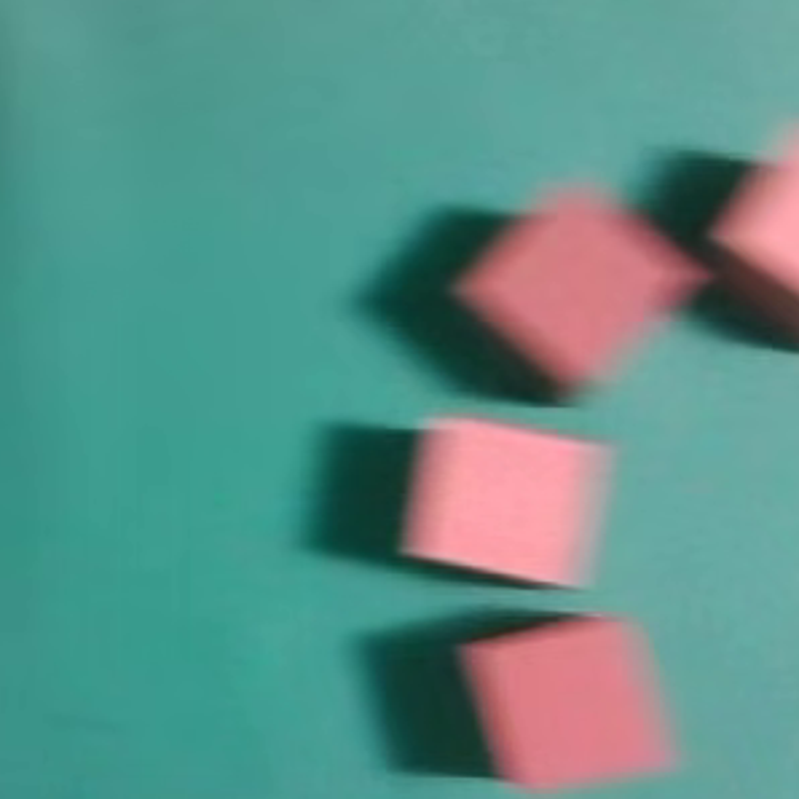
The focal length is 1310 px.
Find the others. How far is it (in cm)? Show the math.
Location: (508, 502)
Opposite edges: (490, 574), (520, 427)
Size in the image = √((520 - 490)² + (574 - 427)²) = 150 px
Actual size ≈ 2.9 cm
Distance = focal length × actual size / size in the image = 1310 × 2.9 / 150 = 25.3 cm
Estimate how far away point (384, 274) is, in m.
0.291
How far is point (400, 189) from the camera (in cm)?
29.2
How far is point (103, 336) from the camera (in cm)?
29.9
